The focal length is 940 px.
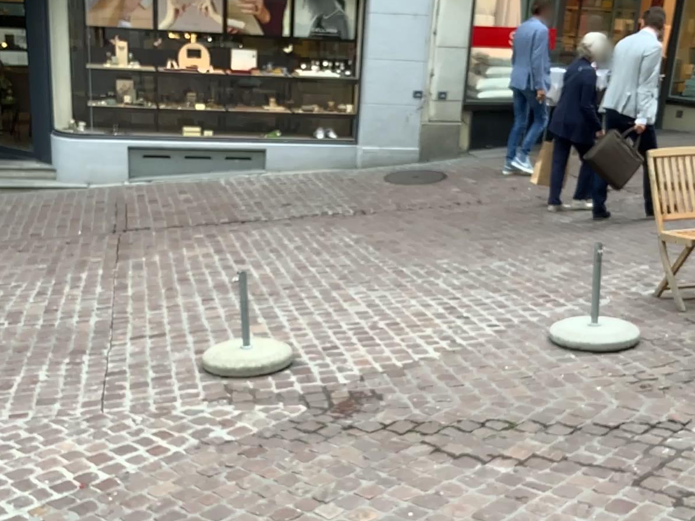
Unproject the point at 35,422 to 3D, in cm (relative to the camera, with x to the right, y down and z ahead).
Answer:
(-136, 71, 407)

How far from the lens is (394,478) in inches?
134

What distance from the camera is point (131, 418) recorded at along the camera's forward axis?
409 cm

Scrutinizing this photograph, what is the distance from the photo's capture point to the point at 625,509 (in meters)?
3.11

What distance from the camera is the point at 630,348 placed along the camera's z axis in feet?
15.8

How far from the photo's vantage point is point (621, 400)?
163 inches

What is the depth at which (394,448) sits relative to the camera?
12.1 ft

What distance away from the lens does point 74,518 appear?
10.4 feet

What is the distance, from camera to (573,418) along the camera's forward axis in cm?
395

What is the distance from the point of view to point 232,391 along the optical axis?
14.4ft
